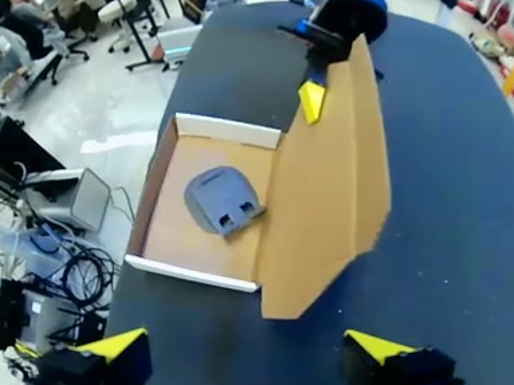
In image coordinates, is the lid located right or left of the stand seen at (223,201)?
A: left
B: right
B
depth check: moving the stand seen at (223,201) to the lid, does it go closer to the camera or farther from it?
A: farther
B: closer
B
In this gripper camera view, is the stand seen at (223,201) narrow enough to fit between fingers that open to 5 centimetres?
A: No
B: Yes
A
